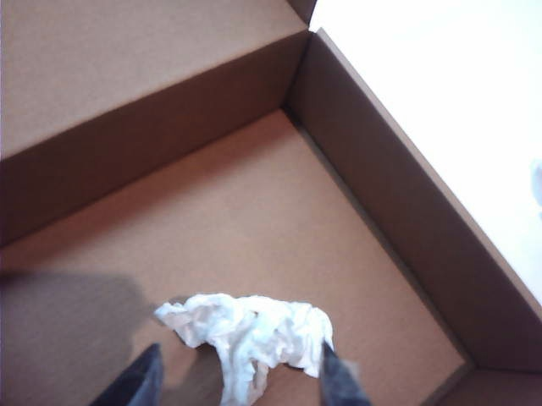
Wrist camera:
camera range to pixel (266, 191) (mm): 212
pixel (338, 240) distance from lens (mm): 212
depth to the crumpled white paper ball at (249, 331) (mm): 155
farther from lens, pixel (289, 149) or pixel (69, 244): pixel (289, 149)
